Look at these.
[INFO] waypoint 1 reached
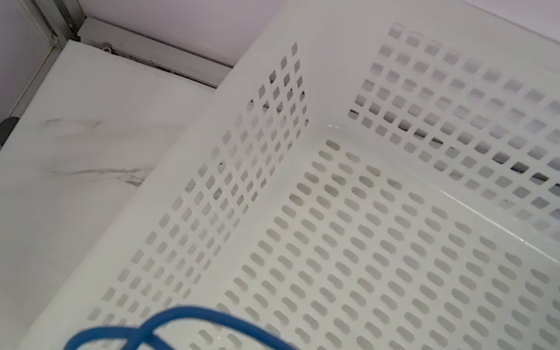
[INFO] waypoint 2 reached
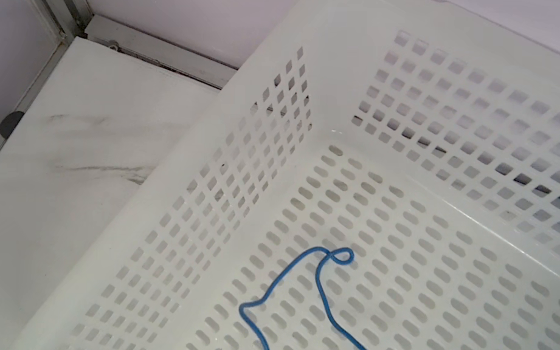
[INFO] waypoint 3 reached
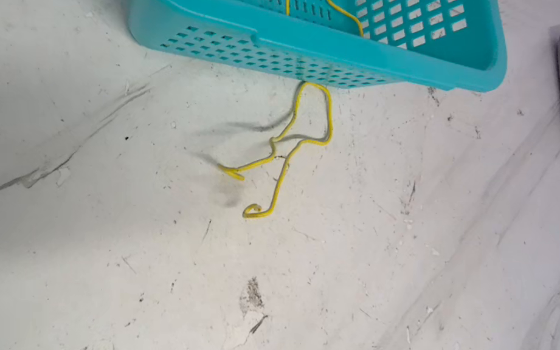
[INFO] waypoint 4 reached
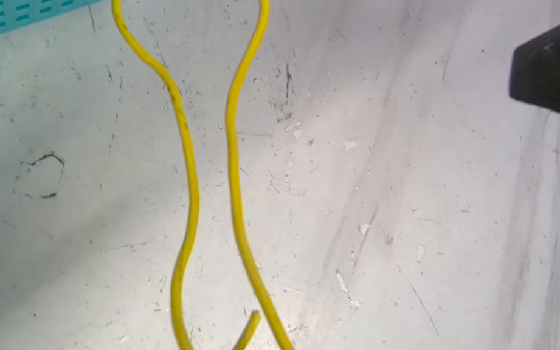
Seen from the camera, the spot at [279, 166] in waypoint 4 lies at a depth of 23.5 cm.
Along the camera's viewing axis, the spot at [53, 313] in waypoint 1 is 16.8 cm out.
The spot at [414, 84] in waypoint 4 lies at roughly 29.4 cm from the camera.
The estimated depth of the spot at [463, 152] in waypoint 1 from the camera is 27.7 cm.
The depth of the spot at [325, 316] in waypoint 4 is 23.3 cm.
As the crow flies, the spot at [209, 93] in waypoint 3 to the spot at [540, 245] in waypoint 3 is 40.4 cm.
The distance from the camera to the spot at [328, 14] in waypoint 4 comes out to 27.1 cm.
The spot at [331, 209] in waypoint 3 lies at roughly 33.0 cm from the camera.
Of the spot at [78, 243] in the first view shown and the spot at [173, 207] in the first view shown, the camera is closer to the spot at [173, 207] in the first view shown.
